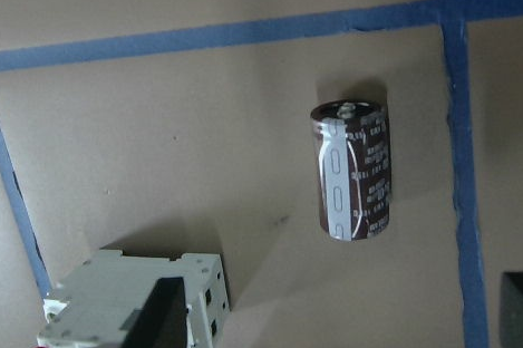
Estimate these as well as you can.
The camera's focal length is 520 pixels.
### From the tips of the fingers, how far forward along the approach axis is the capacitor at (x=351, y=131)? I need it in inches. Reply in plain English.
In the gripper's forward direction, the gap from the tips to the capacitor at (x=351, y=131) measures 1.5 in.

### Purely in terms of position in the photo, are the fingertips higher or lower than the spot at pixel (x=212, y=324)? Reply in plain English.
In the photo, the fingertips appear higher than the spot at pixel (x=212, y=324).

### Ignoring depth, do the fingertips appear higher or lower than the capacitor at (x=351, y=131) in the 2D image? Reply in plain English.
In the 2D image, the fingertips appear lower than the capacitor at (x=351, y=131).

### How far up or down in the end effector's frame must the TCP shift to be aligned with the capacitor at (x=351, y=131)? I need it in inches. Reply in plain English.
The gripper's vertical error to the capacitor at (x=351, y=131), expressed in its own frame, is 1.7 in up.

